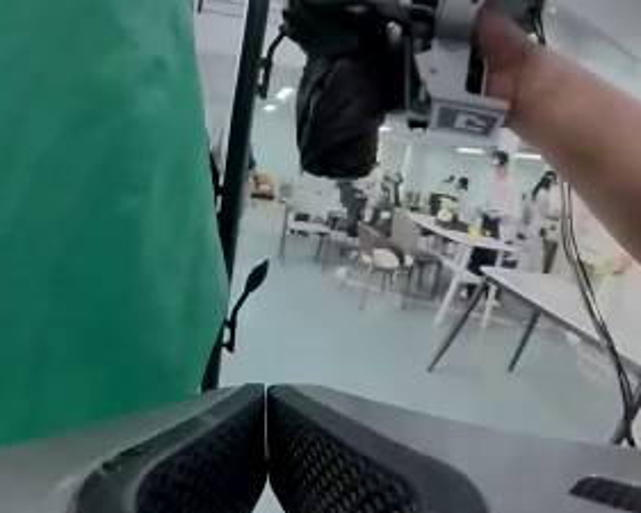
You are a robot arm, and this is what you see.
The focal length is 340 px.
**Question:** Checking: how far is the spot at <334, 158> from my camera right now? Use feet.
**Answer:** 0.8 ft

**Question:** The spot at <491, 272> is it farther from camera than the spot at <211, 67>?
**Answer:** No

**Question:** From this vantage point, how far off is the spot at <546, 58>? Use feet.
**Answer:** 0.7 ft

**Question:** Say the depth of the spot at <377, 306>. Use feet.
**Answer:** 10.0 ft

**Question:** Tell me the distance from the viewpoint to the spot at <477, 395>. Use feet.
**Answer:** 6.6 ft

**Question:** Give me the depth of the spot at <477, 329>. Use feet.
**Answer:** 9.8 ft

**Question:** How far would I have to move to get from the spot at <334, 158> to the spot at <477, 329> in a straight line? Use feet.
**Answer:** 10.3 ft

